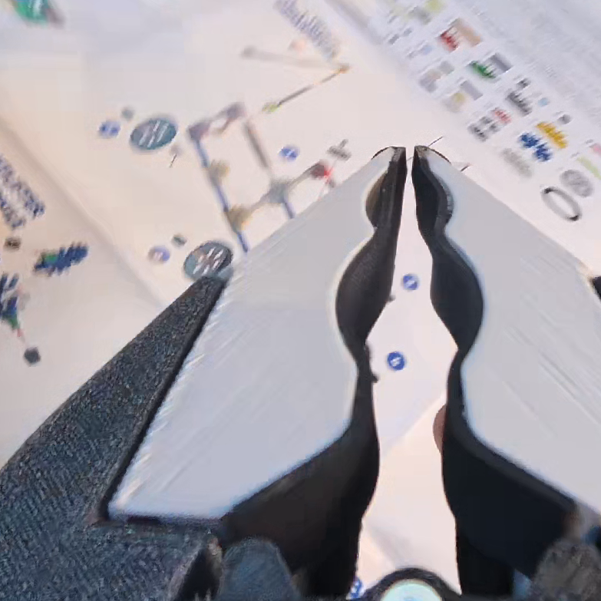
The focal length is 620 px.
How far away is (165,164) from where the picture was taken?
23.4 centimetres

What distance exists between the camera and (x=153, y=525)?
0.070 metres

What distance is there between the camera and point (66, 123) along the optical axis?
9.31 inches

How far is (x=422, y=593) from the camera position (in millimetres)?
57

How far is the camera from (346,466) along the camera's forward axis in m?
0.073

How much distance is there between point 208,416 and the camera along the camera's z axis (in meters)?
0.079

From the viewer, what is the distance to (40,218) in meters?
0.220

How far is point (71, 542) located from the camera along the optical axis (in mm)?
70
